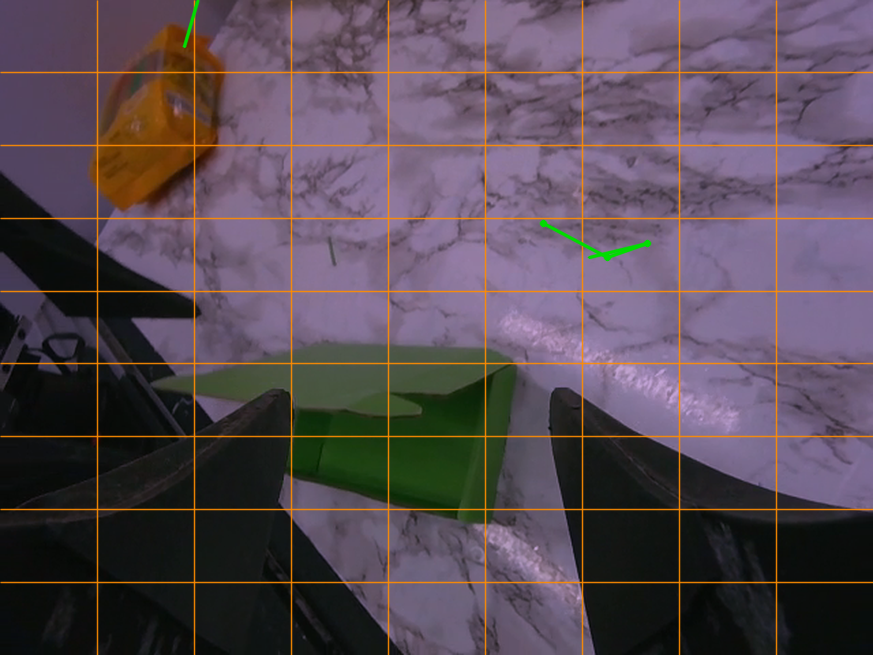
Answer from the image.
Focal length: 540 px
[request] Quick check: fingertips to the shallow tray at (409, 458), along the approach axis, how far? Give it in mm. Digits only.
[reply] 55
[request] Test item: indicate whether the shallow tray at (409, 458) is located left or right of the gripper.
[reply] left
